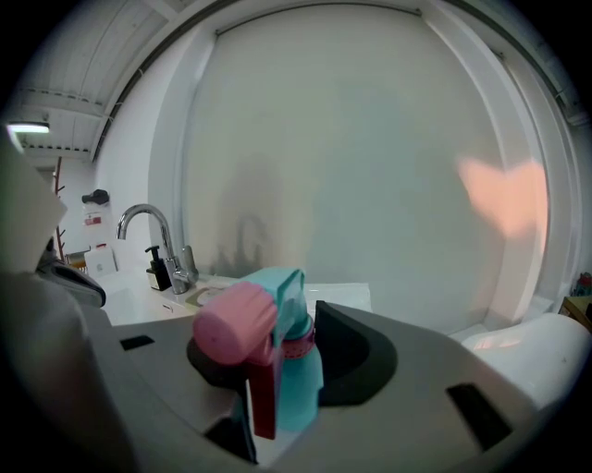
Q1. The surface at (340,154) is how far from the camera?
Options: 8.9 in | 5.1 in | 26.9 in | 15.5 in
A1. 15.5 in

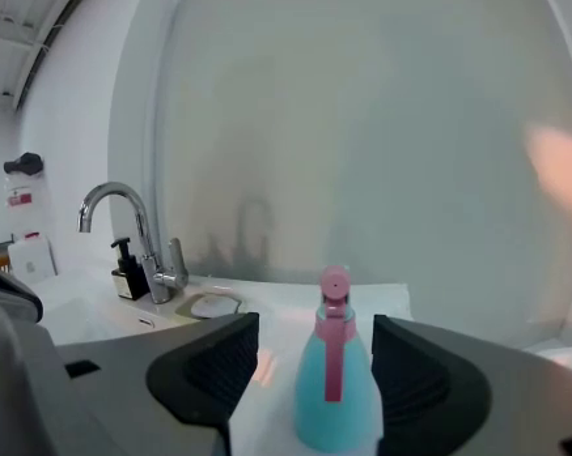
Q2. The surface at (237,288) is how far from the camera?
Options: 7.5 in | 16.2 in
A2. 16.2 in

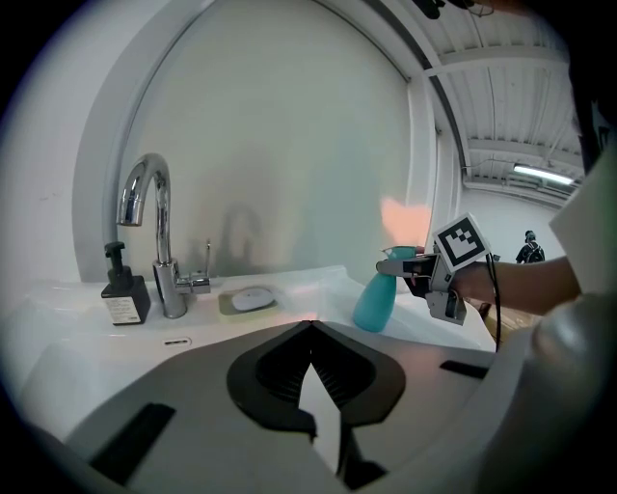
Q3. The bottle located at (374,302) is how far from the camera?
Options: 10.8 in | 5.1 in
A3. 10.8 in

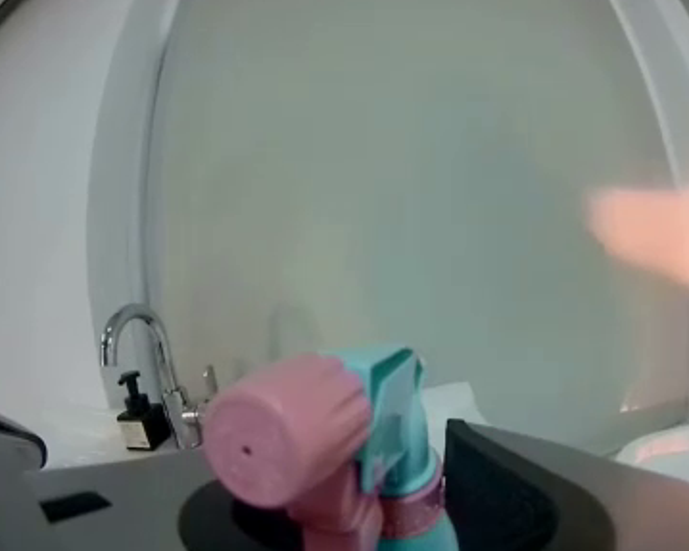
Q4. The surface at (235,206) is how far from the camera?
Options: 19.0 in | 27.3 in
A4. 27.3 in

